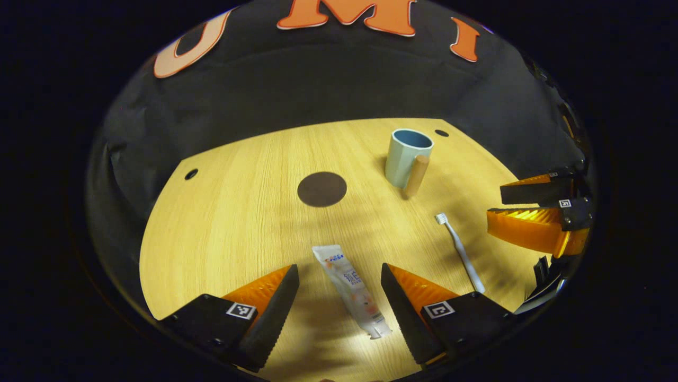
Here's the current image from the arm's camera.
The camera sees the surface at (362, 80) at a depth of 363 millimeters.
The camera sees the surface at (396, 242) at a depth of 222 millimeters.
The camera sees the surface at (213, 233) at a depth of 230 millimeters.
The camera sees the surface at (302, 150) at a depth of 379 millimeters.
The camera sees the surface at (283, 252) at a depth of 215 millimeters.
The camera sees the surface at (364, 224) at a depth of 245 millimeters.
